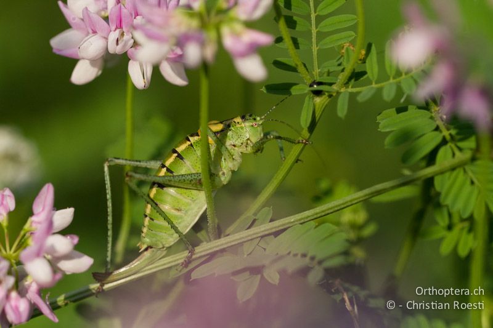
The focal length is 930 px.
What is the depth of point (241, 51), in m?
0.121
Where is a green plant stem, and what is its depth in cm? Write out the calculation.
Location: (264, 229)
Opposite edges: (33, 316), (468, 159)
Size in pixels = sqrt((468 - 33)^2 + (316 - 159)^2) = 462 px
Real size: about 7.6 cm
Depth = focal length * real size / size in pixels = 930 * 7.6 / 462 = 15.3 cm
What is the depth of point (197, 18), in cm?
12.2
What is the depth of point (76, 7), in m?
0.156
